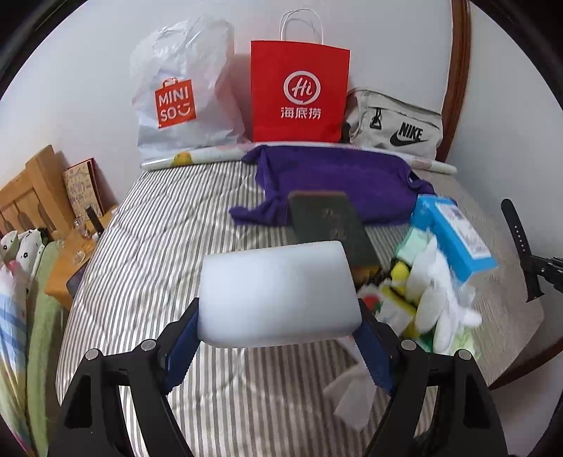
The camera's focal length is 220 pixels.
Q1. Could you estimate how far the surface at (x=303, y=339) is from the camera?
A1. 3.7in

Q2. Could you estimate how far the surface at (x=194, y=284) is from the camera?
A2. 9.2in

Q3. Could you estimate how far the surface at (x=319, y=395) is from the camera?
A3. 6.2in

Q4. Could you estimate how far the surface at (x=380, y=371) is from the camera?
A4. 2.6in

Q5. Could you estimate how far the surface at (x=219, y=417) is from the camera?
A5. 5.5in

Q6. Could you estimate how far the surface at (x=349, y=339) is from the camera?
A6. 7.6in

